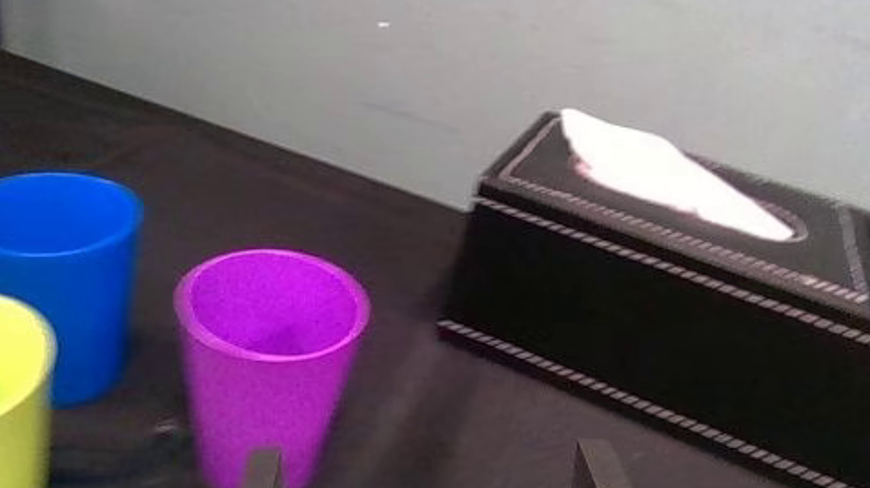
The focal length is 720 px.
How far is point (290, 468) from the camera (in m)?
0.263
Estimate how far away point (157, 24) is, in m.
0.884
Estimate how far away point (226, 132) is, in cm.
55.6
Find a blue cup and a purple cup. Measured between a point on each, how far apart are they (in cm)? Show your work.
Blue cup: pixel (46, 235), depth ≈ 30.6 cm
Purple cup: pixel (273, 321), depth ≈ 28.7 cm
Offset in the image plane ≈ 10.6 cm
Depth offset = 30.6 - 28.7 = 1.9 cm
Total distance = √(offset in the image plane² + depth offset²) = √(10.6² + 1.9²) = 10.8 cm
